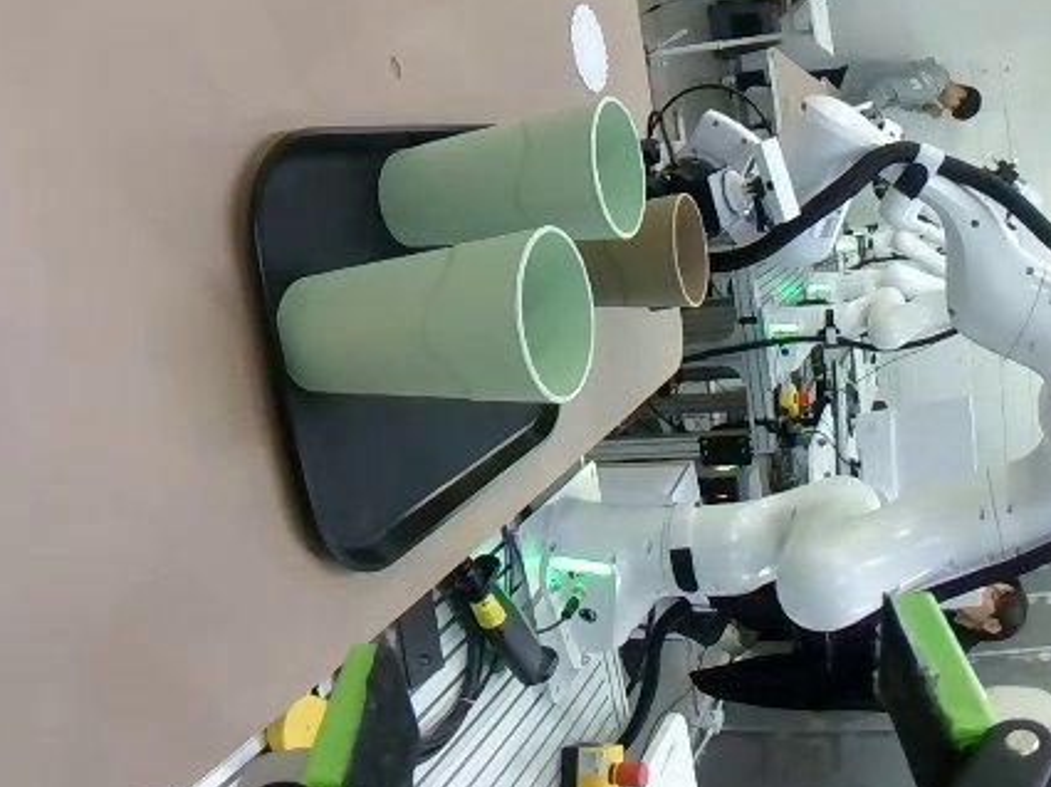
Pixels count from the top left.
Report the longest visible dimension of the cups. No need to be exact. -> 17 centimetres
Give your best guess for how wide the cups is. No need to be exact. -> 8 centimetres
